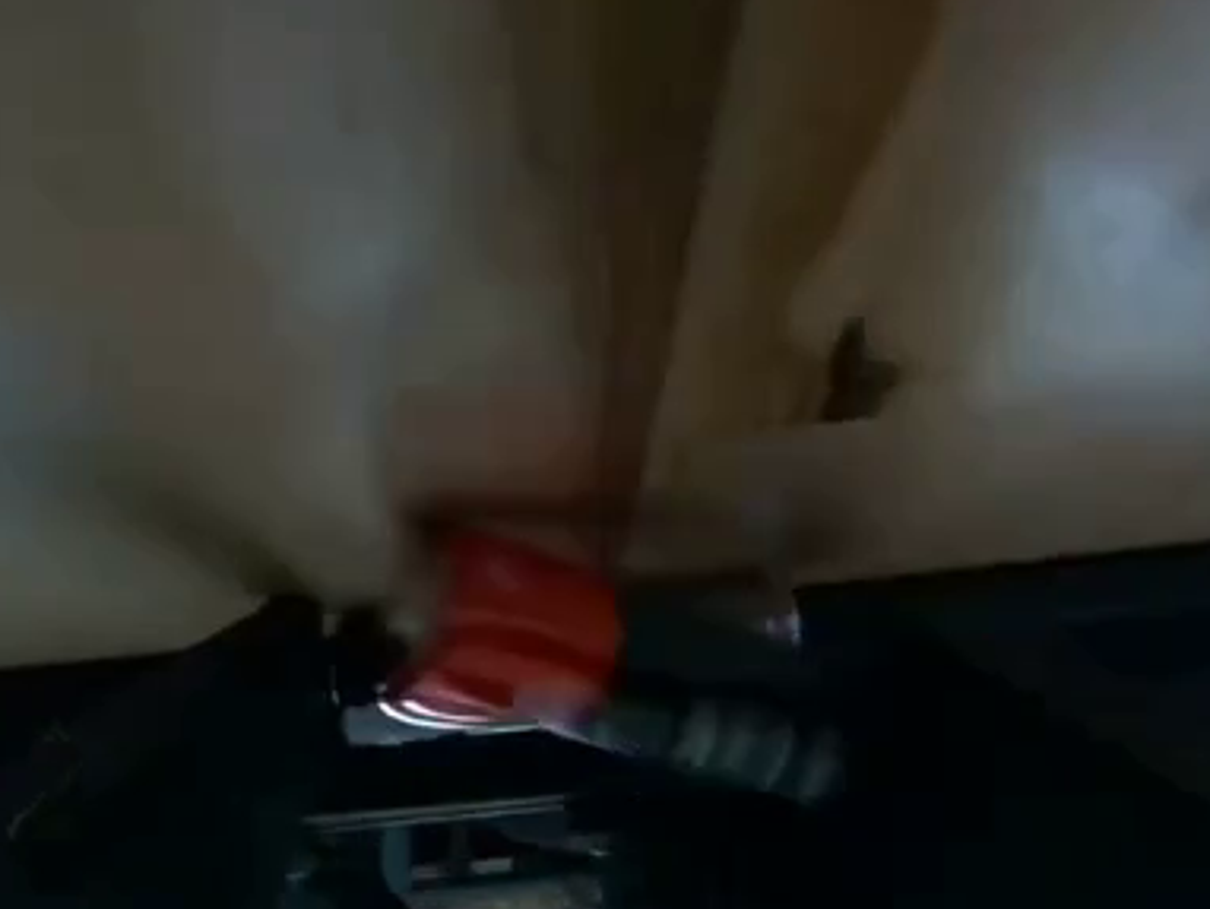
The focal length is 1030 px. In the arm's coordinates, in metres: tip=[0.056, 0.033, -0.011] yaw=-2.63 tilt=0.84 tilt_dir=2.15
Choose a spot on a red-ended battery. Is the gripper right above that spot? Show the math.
Red-ended battery: pixel (505, 635)
Spot straight below the gripper: (592, 599)
Error right in the image ~ -0.011 m
Error up in the image ~ 0.022 m (as if seen from straight overhead; perspective puts the point's pixel below the landing spot)
Image right, in the arm's axes = (cos(yaw), sin(yaw)) = (cos(-2.63), sin(-2.63)) = (-0.872, -0.490)
Image up, in the arm's axes = (-sin(yaw), cos(yaw)) = (0.490, -0.872)
Move = error right * image right + error up * image up = -0.011 * (-0.872, -0.490) + 0.022 * (0.490, -0.872) = (0.020, -0.014) m
Target = tip + move = (0.056, 0.033) + (0.020, -0.014) = (0.076, 0.019) m
Distance to move = sqrt(0.020**2 + (-0.014)**2) = 0.024 m
Lined up (within 0.02 m)? 0.024 >= 0.02, so no
